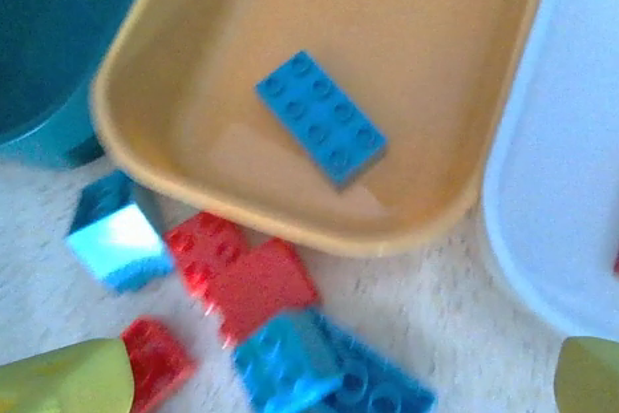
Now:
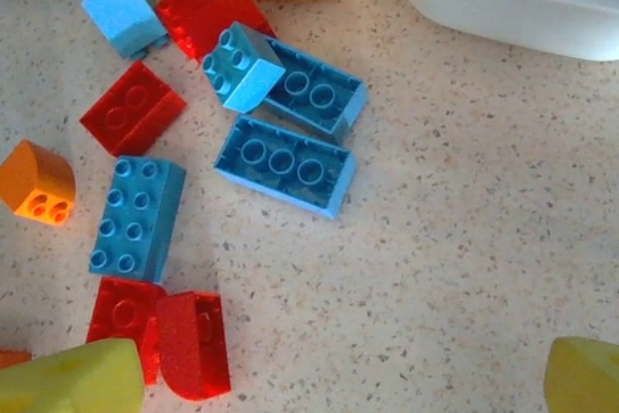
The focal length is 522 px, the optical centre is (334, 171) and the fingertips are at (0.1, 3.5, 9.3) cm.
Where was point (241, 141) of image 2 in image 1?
out of view
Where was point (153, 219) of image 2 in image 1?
out of view
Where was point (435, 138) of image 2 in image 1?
out of view
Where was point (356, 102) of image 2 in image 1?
out of view
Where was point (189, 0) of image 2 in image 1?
[210, 242]
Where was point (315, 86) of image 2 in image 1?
[374, 393]
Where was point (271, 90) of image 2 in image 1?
[321, 400]
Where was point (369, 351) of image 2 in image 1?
out of view
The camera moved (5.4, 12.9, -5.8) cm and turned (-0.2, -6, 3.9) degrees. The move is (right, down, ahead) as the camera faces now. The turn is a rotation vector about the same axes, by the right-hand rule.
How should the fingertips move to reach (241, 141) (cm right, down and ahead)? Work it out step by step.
Same point in image 1: out of view, so can't triangulate
Depth by eye ≈ 27.2 cm
Right of the camera = (x − centre x) × depth ÷ focal length = (241 − 334) × 27.2 ÷ 522 = -4.8 cm
Down from the camera = (y − centre y) × depth ÷ focal length = (141 − 171) × 27.2 ÷ 522 = -1.6 cm
From the fingertips = (right, down, depth) − fingertips = (-4.8, -1.6, 27.2) − (0.1, 3.5, 9.3) = (-4.9, -5.1, 17.9) cm
Between the fingers? no
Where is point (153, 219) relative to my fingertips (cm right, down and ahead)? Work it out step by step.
Same point in image 1: out of view, so can't triangulate
Depth by eye ≈ 26.4 cm
Right of the camera = (x − centre x) × depth ÷ focal length = (153 − 334) × 26.4 ÷ 522 = -9.2 cm
Down from the camera = (y − centre y) × depth ÷ focal length = (219 − 171) × 26.4 ÷ 522 = 2.4 cm
From the fingertips = (right, down, depth) − fingertips = (-9.2, 2.4, 26.4) − (0.1, 3.5, 9.3) = (-9.3, -1.1, 17.1) cm
Between the fingers? no
